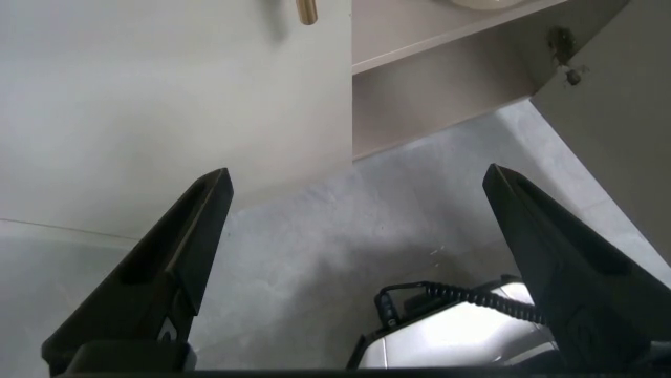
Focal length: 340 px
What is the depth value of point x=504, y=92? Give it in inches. 24.4
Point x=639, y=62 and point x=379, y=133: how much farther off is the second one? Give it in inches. 7.1
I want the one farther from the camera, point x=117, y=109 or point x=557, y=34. point x=557, y=34
